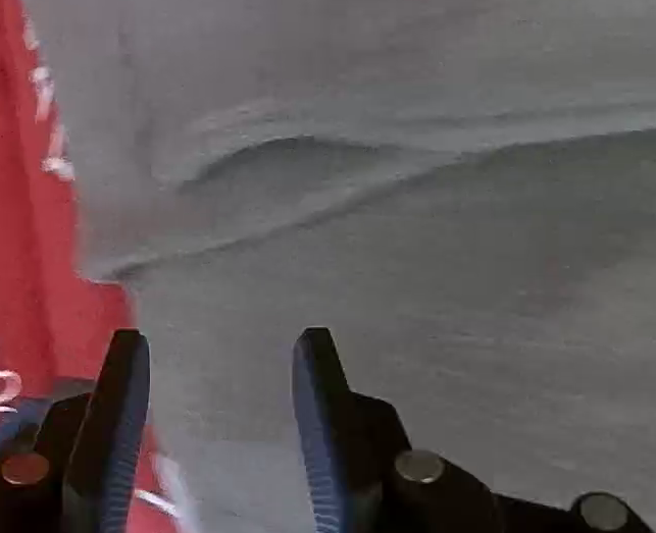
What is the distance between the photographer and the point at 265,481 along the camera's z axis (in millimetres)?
197

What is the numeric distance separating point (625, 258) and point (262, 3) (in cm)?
11.5

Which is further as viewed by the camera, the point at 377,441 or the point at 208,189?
the point at 208,189

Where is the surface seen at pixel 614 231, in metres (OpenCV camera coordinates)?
(0.055, -0.005, 0.112)

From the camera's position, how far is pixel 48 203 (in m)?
0.32

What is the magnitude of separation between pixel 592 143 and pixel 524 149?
1.5 centimetres

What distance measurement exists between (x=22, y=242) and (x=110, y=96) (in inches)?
8.40

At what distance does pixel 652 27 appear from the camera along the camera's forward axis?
0.10m

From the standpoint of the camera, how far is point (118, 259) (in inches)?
8.90

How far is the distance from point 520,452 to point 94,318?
234 millimetres

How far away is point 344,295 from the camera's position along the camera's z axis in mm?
160

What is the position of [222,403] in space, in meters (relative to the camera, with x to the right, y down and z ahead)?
(-0.033, 0.045, 0.202)

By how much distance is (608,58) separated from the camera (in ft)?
0.34

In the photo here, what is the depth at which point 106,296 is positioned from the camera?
28.5cm

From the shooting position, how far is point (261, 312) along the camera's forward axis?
0.18 m

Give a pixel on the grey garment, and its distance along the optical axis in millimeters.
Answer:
(589, 4), 105 millimeters

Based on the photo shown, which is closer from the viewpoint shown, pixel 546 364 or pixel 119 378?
pixel 119 378

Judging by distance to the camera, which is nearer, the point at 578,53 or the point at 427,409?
the point at 578,53
